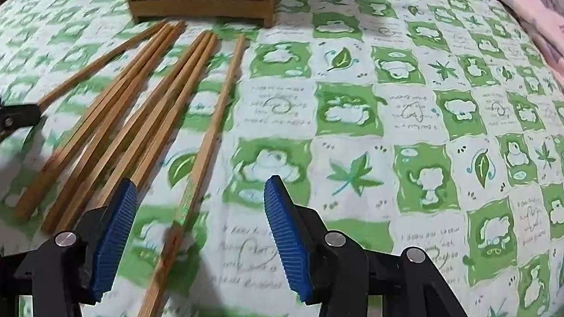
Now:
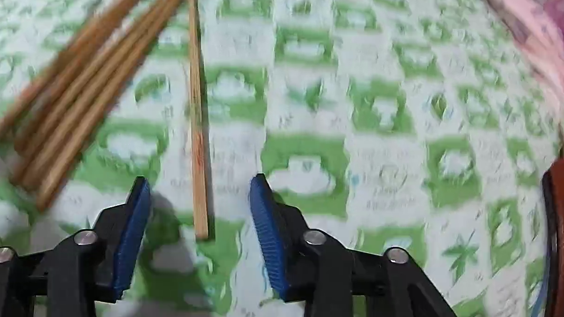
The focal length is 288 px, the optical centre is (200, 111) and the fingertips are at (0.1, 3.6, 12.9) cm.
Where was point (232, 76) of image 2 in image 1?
[273, 156]
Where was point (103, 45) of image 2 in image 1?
[129, 111]
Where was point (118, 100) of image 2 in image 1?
[150, 183]
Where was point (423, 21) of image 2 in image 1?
[462, 61]
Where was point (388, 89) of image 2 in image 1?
[433, 157]
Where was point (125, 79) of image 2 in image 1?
[155, 157]
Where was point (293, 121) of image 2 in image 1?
[337, 208]
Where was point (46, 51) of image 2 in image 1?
[68, 114]
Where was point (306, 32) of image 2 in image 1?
[348, 90]
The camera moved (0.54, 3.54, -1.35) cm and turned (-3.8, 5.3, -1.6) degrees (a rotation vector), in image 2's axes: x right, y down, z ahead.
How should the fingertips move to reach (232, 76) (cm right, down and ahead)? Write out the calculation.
In image 1: (273, 156)
Lens distortion: small
With the camera's turn undone = (273, 156) rotated by (3.8, -5.3, 1.6) degrees = (244, 138)
Shift in y = 138 - 76 = 62 px
Pixels from centre = 138 - 111 = 27 px
Depth = (focal length × move down - pixels from centre × move ahead) / shift = (288 × 3.54 - 27 × (-1.35)) / 62 = (1019.52 - (-36.45)) / 62 = 1055.97 / 62 = 17.0 cm
Right of the camera = (x - centre x) × depth / focal length = (232 - 200) × 17.0 / 288 = 1.9 cm
Down from the camera = (y - centre y) × depth / focal length = (76 - 111) × 17.0 / 288 = -2.1 cm
From the fingertips = (right, down, depth) - fingertips = (1.9, -2.1, 17.0) - (0.1, 3.6, 12.9) = (1.8, -5.7, 4.1) cm
Between the fingers? no
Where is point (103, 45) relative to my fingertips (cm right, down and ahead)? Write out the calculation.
In image 1: (129, 111)
Lens distortion: too large to triangulate
Depth ≈ 20.3 cm
Right of the camera ≈ -7.3 cm
Down from the camera ≈ -5.0 cm
From the fingertips = (right, down, depth) - fingertips = (-7.3, -5.0, 20.3) - (0.1, 3.6, 12.9) = (-7.4, -8.6, 7.4) cm
Between the fingers? no
